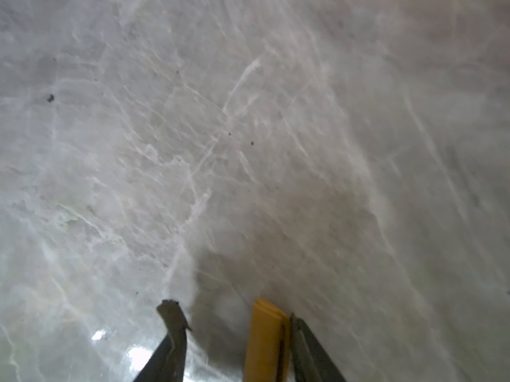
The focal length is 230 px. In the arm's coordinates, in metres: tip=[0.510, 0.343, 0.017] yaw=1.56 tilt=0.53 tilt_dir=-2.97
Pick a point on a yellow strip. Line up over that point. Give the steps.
Yellow strip: at (264, 352)
Where the gripper would land: (236, 326)
Offset right in the image ~ 0.012 m
Offset up in the image ~ -0.007 m
Image right, in the arm's axes = (cos(yaw), sin(yaw)) = (cos(1.56), sin(1.56)) = (0.011, 1.000)
Image up, in the arm's axes = (-sin(yaw), cos(yaw)) = (-1.000, 0.011)
Move = offset right * image right + offset up * image up = 0.012 * (0.011, 1.000) + (-0.007) * (-1.000, 0.011) = (0.007, 0.012) m
Goal = tip + move = (0.510, 0.343) + (0.007, 0.012) = (0.517, 0.355) m
Length of the move = sqrt(0.007**2 + 0.012**2) = 0.014 m
Lined up already (within 0.02 m)? 0.014 < 0.02, so yes
